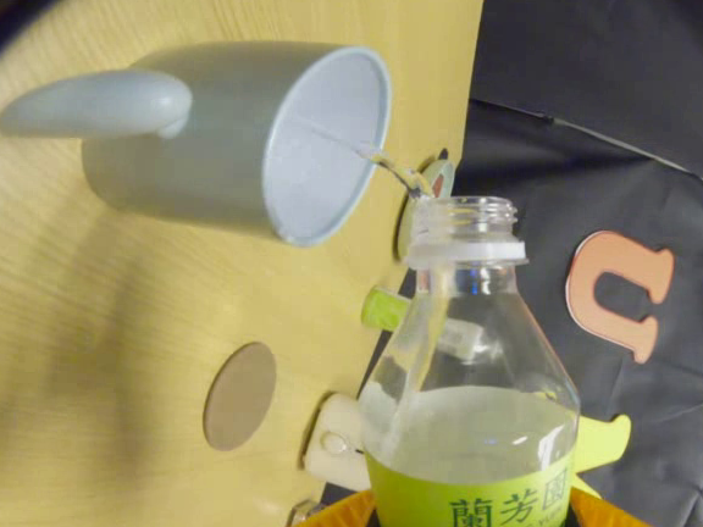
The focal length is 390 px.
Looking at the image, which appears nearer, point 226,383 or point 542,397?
point 542,397

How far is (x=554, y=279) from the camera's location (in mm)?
794

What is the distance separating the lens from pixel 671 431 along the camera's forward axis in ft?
2.063

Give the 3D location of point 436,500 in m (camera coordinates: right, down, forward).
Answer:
(0.017, 0.066, 0.077)

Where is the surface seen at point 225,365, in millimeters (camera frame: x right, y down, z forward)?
(-106, 86, 297)

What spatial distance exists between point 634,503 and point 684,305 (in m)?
0.612

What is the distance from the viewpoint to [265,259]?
1.067ft

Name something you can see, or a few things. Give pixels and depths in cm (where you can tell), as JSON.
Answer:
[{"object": "clear bottle", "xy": [468, 422]}, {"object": "wooden table", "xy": [89, 373]}, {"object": "round brown coaster", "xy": [239, 397], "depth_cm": 32.0}, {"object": "light blue cup", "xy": [260, 142]}, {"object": "black cloth wall", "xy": [663, 129], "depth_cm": 75.1}]

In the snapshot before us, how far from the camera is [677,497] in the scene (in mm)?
552

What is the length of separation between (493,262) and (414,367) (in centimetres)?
3.8

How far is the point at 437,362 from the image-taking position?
0.306 ft

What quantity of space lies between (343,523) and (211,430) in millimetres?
221

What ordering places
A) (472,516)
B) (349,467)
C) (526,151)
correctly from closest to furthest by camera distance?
(472,516), (349,467), (526,151)

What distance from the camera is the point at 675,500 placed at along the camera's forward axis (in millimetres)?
550

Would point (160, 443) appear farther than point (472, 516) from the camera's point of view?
Yes

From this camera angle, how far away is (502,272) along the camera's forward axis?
0.099 m

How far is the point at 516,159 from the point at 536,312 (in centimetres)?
45.2

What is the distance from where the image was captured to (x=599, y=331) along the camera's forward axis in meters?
0.743
